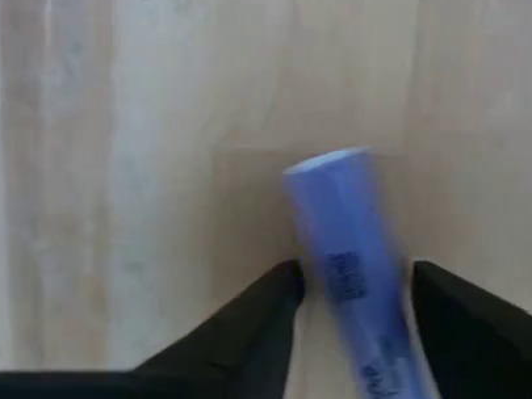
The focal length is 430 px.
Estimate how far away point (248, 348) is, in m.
0.06
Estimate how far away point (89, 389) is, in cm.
3.5
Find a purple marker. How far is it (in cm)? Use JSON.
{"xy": [331, 183], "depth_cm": 9.0}
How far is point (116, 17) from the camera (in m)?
0.08
